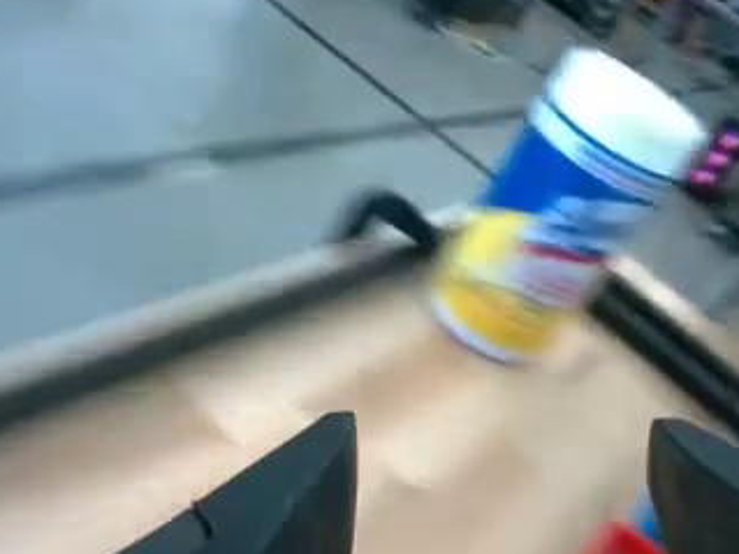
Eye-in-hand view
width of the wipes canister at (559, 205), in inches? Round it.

Roughly 4 in

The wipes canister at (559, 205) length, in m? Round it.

Roughly 0.22 m

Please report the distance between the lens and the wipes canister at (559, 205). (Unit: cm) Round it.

Roughly 49 cm

